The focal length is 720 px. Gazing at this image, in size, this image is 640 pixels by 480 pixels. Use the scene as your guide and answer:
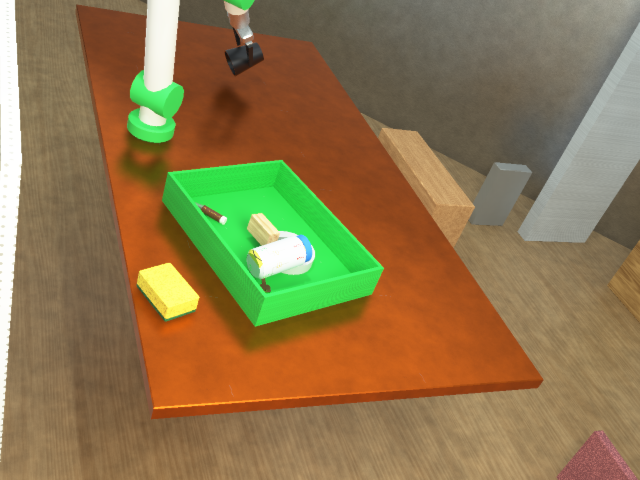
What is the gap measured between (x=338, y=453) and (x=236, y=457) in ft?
1.084

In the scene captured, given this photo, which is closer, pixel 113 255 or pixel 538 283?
pixel 113 255

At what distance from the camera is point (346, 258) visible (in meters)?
1.569

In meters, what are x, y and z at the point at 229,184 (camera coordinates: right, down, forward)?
(-0.207, -0.127, 1.650)

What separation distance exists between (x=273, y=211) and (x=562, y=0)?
8.339ft

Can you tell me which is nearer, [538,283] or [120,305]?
[120,305]

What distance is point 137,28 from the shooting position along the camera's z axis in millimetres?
2221

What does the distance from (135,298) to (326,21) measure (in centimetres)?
313.3

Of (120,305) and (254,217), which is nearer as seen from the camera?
(254,217)

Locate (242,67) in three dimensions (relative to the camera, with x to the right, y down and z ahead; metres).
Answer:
(-0.223, -0.497, 2.073)

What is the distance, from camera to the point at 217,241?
1.410m

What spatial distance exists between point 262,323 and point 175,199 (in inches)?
13.85

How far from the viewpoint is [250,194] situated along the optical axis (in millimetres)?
1687

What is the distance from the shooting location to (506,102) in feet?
12.716

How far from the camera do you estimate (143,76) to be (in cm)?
168.7

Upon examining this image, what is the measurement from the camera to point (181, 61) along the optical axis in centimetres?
213.4

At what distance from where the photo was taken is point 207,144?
1.810 metres
